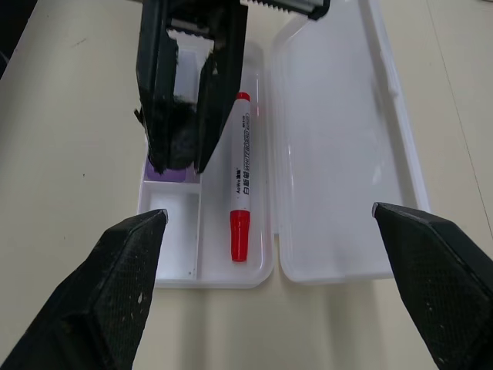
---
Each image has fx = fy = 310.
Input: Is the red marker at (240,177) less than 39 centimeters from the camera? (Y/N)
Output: Y
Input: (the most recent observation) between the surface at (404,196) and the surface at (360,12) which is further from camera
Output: The surface at (360,12) sits farther back.
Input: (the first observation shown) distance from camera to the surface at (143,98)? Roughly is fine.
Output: Roughly 12 centimeters from the viewpoint.
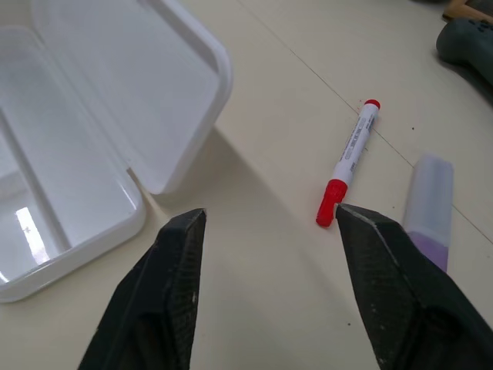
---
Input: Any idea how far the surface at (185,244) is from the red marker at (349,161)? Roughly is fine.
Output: Somewhere around 17 centimeters.
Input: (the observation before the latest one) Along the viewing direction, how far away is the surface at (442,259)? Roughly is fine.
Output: Approximately 7 centimeters.
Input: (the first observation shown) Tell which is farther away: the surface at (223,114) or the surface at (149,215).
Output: The more distant is the surface at (223,114).
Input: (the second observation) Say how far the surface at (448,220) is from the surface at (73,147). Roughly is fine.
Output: Close to 25 centimeters.
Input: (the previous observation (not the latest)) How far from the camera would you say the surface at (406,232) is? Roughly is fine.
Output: I'd say 8 centimeters.
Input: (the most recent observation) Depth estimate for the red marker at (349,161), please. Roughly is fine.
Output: The camera is 22 centimeters from the red marker at (349,161).
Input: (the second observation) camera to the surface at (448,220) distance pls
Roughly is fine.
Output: 20 centimeters, roughly.
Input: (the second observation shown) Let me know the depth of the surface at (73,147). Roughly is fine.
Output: I'd estimate 19 centimeters.
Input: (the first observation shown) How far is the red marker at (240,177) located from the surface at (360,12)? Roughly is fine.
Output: Looks like 12 centimeters.
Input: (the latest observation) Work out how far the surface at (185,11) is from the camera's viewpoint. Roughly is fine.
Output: Estimated at 14 centimeters.
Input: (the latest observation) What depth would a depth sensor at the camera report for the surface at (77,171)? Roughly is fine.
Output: I'd estimate 18 centimeters.
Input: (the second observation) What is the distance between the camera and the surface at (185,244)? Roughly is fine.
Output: Depth: 8 centimeters.
